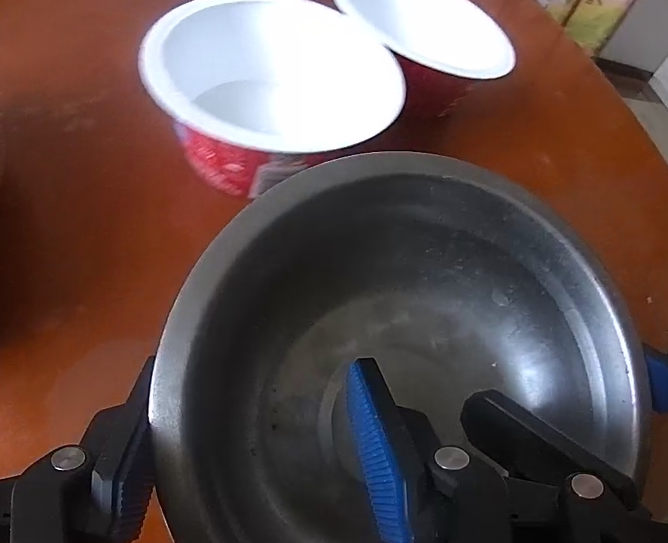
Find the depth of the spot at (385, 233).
~145 mm.

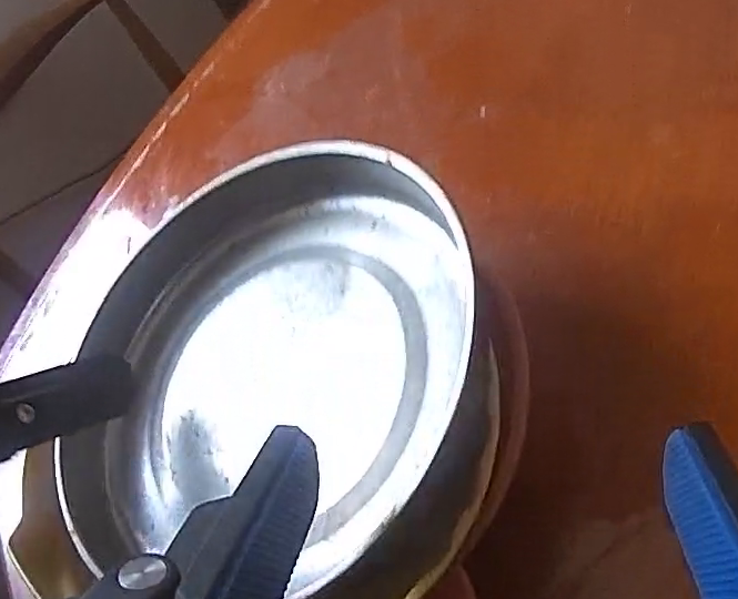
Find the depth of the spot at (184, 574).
~84 mm.

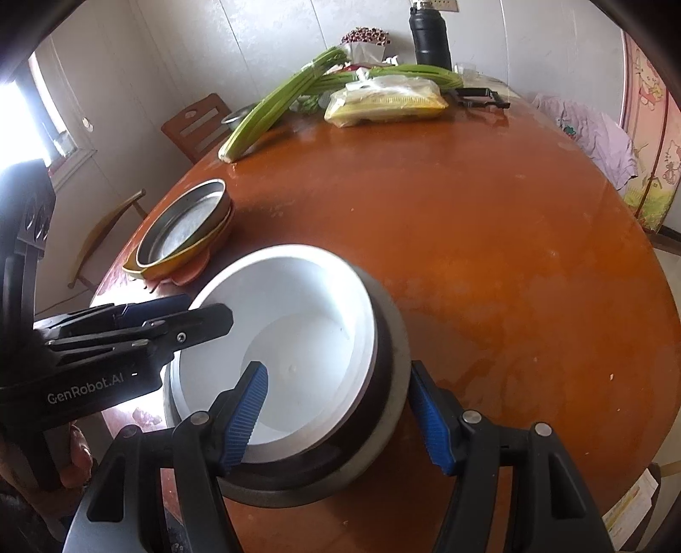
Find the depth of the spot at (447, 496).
~101 mm.

